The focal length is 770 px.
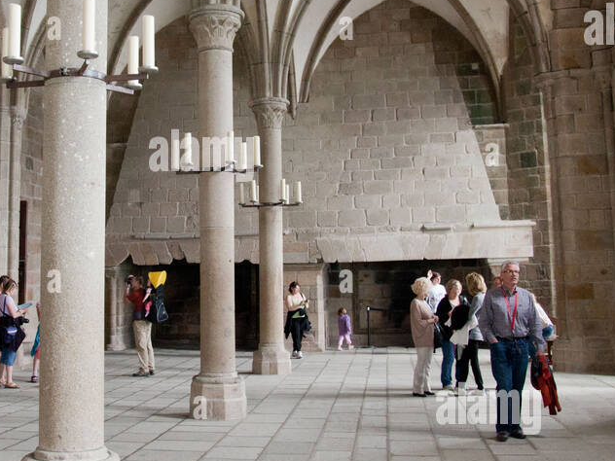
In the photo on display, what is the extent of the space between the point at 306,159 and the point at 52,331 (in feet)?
37.2

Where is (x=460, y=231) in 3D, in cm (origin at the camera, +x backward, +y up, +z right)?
(-1387, -1, 261)

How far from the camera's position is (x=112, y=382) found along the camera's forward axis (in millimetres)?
9649

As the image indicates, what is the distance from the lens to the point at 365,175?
47.9 ft

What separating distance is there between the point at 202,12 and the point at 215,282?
2657mm

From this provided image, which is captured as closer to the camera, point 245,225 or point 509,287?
point 509,287

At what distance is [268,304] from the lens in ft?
34.6

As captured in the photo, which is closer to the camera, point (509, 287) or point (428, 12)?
point (509, 287)

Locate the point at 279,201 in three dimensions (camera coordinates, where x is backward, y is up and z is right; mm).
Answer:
(-10775, 404, -407)

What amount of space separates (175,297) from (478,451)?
11.3 meters

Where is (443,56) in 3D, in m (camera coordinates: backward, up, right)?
(-15.25, 3.37, 2.57)

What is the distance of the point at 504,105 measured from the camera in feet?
48.7

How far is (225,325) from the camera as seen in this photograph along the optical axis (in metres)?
7.33

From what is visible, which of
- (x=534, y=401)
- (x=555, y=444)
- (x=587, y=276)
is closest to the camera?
(x=555, y=444)

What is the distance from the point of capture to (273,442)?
6.00m

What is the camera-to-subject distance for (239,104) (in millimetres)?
15023

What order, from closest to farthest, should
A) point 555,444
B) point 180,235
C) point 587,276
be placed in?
point 555,444, point 587,276, point 180,235

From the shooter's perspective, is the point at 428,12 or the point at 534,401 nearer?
the point at 534,401

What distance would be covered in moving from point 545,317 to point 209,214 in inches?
121

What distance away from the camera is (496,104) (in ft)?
49.3

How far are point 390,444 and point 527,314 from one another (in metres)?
1.42

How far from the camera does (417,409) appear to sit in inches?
303

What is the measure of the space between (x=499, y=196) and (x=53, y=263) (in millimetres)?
11910
